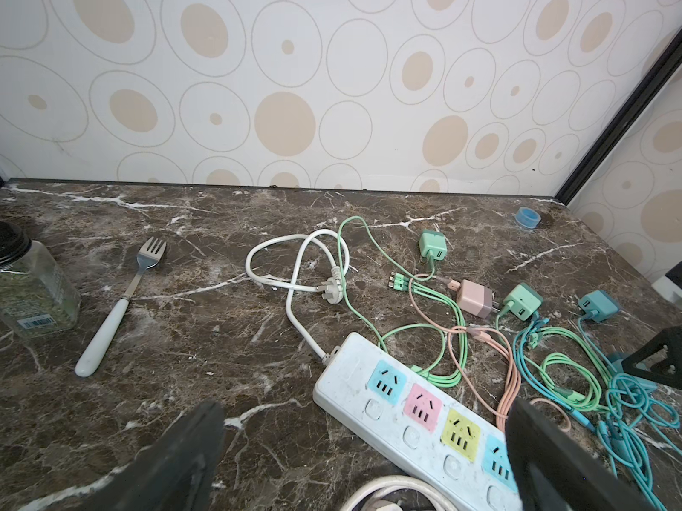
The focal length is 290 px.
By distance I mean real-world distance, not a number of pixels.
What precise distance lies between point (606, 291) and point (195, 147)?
0.782 m

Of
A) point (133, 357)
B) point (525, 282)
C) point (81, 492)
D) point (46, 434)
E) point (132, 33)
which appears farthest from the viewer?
point (525, 282)

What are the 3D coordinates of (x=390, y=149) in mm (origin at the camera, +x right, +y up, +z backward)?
(104, 206, -587)

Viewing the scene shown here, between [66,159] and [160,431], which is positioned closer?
[160,431]

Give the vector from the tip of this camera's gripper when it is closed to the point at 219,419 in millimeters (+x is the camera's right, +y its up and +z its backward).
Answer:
(-47, 0, -5)

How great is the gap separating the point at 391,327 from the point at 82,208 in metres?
0.464

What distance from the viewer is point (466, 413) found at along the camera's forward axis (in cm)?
28.6

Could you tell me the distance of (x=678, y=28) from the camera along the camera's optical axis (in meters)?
0.517

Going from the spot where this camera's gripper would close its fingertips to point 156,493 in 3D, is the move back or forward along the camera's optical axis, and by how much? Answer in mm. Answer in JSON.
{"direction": "back", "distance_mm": 25}

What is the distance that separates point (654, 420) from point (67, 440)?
2.106ft

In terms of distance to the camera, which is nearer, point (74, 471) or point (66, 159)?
point (74, 471)

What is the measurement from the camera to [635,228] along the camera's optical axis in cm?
62.0

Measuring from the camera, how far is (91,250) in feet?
1.286

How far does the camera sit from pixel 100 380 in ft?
0.957

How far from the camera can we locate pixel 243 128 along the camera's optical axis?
0.505m

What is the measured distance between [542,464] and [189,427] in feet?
0.316

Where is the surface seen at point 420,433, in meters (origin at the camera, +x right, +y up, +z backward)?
(0.077, -0.159, -0.268)

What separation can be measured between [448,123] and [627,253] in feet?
1.752

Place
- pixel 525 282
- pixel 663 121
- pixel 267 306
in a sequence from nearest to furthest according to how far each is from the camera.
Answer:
pixel 267 306 < pixel 525 282 < pixel 663 121

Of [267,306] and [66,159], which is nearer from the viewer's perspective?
[267,306]

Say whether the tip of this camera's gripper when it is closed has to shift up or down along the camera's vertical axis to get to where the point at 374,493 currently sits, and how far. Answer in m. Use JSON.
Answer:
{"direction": "down", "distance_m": 0.145}

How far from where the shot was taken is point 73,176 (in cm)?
49.9

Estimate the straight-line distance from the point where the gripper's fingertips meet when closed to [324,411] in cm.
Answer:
22.9

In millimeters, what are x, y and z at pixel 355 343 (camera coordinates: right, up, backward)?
(18, -92, -321)

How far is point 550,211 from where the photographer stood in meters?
0.672

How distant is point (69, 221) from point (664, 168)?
1088 mm

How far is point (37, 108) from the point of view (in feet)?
1.416
